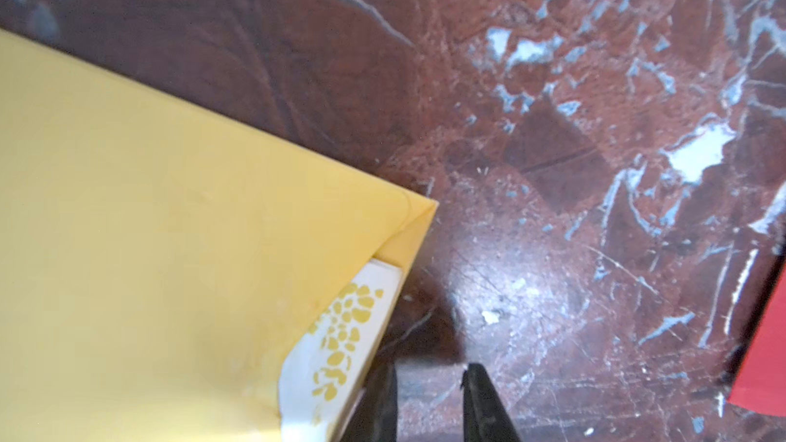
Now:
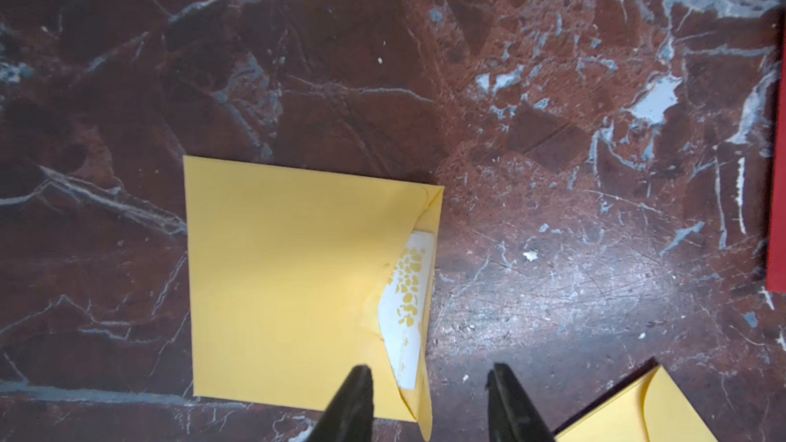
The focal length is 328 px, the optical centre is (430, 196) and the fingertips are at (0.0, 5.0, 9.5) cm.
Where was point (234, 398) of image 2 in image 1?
out of view
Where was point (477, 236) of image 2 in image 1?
[424, 276]
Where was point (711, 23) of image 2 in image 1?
out of view
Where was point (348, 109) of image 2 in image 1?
out of view
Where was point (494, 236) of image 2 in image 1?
[448, 281]
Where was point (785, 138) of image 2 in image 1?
out of view
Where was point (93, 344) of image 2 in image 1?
out of view
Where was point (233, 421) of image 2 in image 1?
out of view
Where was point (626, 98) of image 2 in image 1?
[671, 137]
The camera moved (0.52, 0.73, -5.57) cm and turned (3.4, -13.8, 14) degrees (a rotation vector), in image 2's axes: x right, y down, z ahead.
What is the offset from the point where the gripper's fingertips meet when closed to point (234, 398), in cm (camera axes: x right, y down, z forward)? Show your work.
Match in image 1: out of view, so can't triangulate
Depth by eye ≈ 16.0 cm
Right of the camera ≈ -9.6 cm
Down from the camera ≈ 9.2 cm
Offset = (right, down, depth) - fingertips = (-9.6, 9.2, 16.0) - (0.0, 5.0, 9.5) = (-9.6, 4.2, 6.5) cm
Between the fingers? no
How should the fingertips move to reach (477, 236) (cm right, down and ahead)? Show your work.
Match in image 1: (424, 276)
Lens distortion: small
Without the rotation = (424, 276) rotated by (-3.4, 13.8, -14) degrees = (527, 289)
Shift in y = 289 - 236 = 53 px
Pixels from centre = 289 - 196 = 93 px
Depth = (focal length · move down - pixels from centre · move ahead) / shift = (328 · 0.73 - 93 · (-5.57)) / 53 = (239.44 - (-518.01)) / 53 = 757.45 / 53 = 14.3 cm
Right of the camera ≈ 2.0 cm
Down from the camera ≈ 1.6 cm
Offset = (right, down, depth) - fingertips = (2.0, 1.6, 14.3) - (0.0, 5.0, 9.5) = (2.0, -3.4, 4.8) cm
Between the fingers? no
